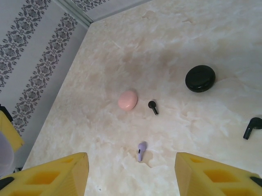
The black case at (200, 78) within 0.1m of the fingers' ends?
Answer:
No
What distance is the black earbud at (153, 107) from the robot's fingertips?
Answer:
0.23m
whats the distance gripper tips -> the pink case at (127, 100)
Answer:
0.27m
